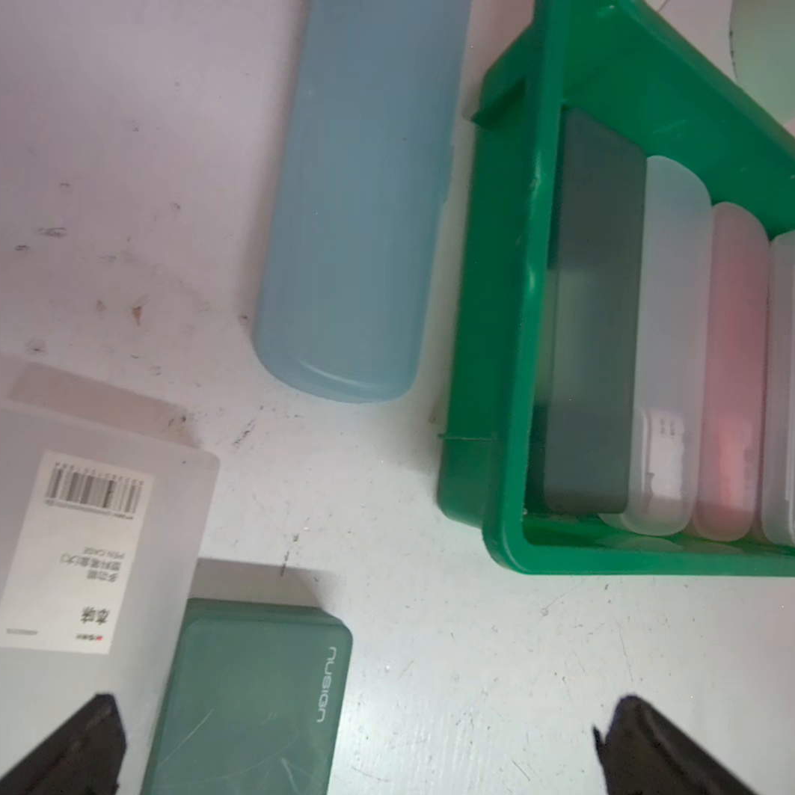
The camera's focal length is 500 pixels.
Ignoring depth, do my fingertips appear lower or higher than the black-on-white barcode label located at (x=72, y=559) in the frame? lower
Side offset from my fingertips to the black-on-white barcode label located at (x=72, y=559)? left 8.9 cm
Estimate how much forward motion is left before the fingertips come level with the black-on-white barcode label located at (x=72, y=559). 6.1 cm
